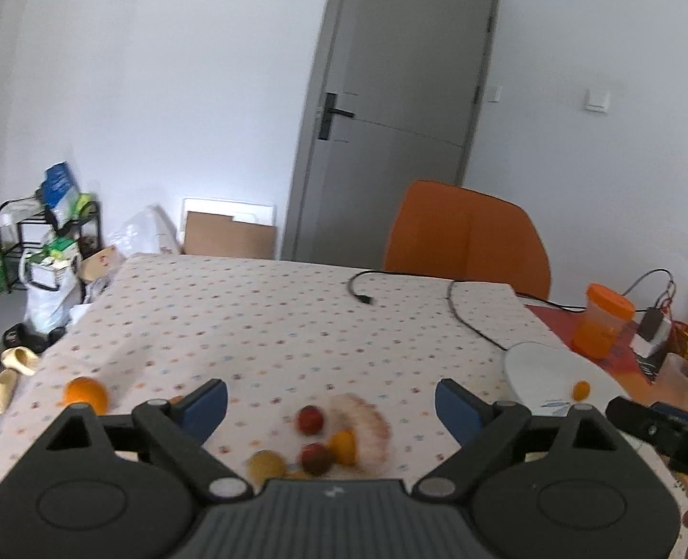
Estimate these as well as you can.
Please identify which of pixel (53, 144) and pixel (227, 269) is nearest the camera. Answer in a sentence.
Pixel (227, 269) is nearer.

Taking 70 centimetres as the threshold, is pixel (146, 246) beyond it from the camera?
Yes.

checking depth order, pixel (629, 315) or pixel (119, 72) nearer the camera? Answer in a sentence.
Pretty sure it's pixel (629, 315).

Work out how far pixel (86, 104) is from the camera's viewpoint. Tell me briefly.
128 centimetres from the camera.

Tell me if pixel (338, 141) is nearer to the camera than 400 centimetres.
Yes.

